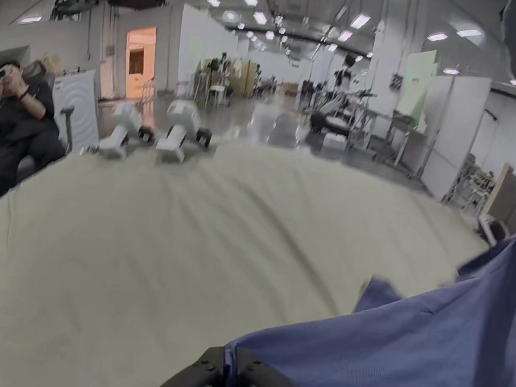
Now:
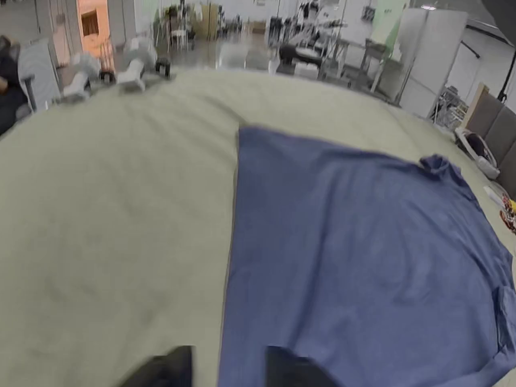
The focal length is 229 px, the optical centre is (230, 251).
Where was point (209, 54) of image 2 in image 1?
[242, 114]
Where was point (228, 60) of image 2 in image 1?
[260, 121]
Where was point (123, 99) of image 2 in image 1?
[160, 169]
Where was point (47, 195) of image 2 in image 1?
[74, 287]
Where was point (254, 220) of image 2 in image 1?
hidden
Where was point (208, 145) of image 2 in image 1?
[248, 264]
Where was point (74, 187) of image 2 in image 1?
[104, 289]
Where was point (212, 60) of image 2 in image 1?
[244, 120]
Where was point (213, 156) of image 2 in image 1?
[252, 283]
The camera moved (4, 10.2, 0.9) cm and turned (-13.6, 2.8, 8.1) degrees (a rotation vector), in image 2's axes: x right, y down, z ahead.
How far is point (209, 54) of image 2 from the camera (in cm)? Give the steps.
In image 1: (242, 114)
Lens distortion: too large to triangulate
Depth ≈ 319.8 cm
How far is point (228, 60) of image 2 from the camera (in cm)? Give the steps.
In image 1: (260, 121)
Lens distortion: too large to triangulate
Depth ≈ 295.3 cm
